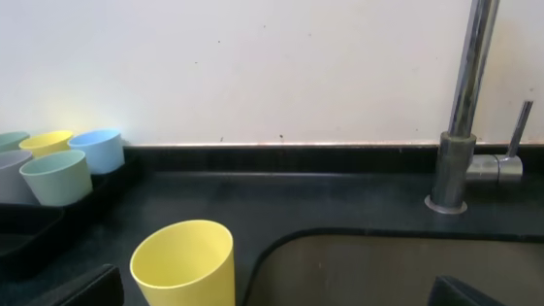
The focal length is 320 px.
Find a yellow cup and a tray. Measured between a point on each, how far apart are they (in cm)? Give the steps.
Yellow cup: pixel (181, 266), depth ~ 26.8 cm
Tray: pixel (18, 231), depth ~ 41.4 cm
Gap across the image ~ 26.0 cm
Depth gap = 41.4 - 26.8 = 14.6 cm
Distance = sqrt(gap across the image**2 + depth gap**2) = sqrt(26.0**2 + 14.6**2) = 29.8 cm
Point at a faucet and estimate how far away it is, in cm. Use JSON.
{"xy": [462, 166], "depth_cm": 35.6}
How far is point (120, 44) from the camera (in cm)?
46.2
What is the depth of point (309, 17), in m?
0.404
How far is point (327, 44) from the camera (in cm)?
41.6
